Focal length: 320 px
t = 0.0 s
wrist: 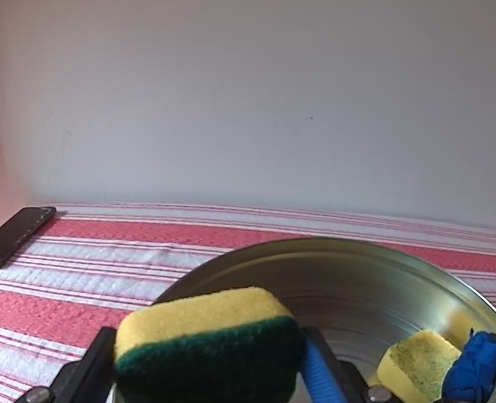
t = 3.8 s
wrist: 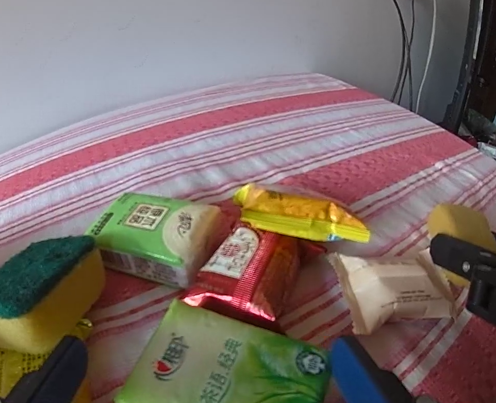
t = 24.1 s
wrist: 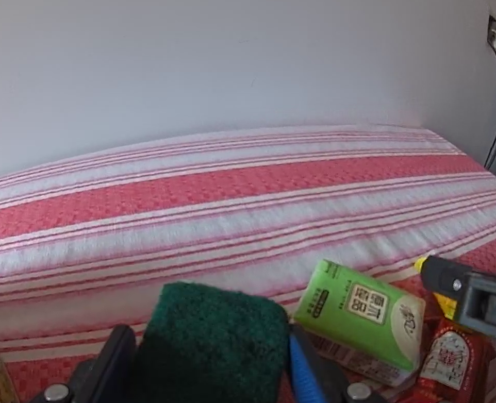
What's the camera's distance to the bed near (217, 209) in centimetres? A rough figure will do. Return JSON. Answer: {"answer_cm": 24}
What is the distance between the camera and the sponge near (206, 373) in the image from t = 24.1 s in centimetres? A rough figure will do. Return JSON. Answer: {"answer_cm": 9}
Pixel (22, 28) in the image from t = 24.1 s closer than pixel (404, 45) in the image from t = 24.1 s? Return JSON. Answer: {"answer": true}
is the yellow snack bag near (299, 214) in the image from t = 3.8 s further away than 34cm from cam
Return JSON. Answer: {"answer": false}
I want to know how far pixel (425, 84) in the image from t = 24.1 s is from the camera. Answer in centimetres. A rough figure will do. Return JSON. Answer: {"answer_cm": 47}
